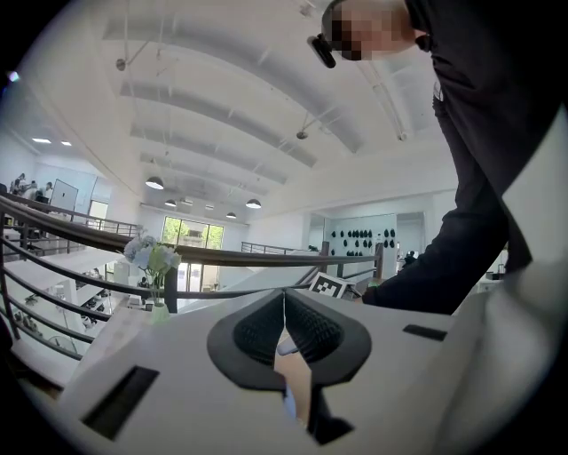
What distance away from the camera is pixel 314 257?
3.417 ft

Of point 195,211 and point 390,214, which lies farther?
point 195,211

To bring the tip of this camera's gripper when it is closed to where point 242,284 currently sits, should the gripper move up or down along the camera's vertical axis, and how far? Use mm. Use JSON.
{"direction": "down", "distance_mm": 993}

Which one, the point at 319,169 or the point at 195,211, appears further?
the point at 195,211

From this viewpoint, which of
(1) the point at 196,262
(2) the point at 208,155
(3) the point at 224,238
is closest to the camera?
(1) the point at 196,262

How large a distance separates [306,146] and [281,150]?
2.250 ft

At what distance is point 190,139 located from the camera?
308.7 centimetres

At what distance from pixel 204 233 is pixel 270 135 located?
5965mm

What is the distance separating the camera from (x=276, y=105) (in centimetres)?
218.9

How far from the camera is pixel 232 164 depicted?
4040 millimetres

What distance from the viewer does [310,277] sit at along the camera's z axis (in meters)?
3.047

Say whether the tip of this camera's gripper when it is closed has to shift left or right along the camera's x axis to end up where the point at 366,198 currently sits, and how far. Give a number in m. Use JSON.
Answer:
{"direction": "right", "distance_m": 1.827}

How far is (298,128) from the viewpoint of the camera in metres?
2.741

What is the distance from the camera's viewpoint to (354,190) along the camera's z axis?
2.904m

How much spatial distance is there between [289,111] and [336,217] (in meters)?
4.000

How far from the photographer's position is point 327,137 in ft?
9.172

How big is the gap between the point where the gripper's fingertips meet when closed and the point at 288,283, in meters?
2.841

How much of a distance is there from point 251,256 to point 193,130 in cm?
408.2

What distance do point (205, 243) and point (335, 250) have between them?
21.194 feet

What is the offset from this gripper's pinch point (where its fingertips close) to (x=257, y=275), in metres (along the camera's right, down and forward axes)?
(-0.469, 0.890, 2.230)

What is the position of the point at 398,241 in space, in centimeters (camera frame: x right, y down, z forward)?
(559.2, 82.0, 528.6)

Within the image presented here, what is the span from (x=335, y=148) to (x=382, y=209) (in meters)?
2.340

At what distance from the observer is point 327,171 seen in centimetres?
364.3

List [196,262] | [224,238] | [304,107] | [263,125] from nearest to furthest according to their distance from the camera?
[196,262], [304,107], [263,125], [224,238]

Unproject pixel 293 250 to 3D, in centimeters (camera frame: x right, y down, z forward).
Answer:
(35.4, 89.4, 457.9)

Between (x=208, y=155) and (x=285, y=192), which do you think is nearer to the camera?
(x=208, y=155)

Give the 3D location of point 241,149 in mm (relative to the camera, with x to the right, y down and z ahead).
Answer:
(-1241, -2248, 3654)
